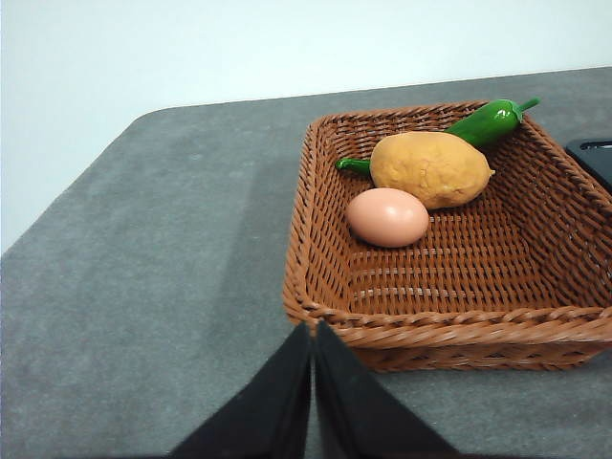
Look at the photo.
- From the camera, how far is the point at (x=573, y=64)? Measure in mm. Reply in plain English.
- Along the camera's viewing axis, the point at (x=573, y=64) is 695 millimetres out.
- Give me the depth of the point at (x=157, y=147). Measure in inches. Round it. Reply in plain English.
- The estimated depth of the point at (x=157, y=147) from the camera is 23 inches.
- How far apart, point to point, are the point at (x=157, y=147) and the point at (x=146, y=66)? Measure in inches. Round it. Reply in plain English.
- The estimated distance from the point at (x=146, y=66) to the point at (x=157, y=147) is 7 inches.
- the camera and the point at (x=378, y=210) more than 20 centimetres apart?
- yep
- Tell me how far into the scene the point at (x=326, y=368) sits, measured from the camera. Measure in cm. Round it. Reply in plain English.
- The depth of the point at (x=326, y=368) is 9 centimetres.
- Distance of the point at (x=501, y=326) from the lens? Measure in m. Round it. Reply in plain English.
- From where the picture was taken, the point at (x=501, y=326) is about 0.19 metres away.
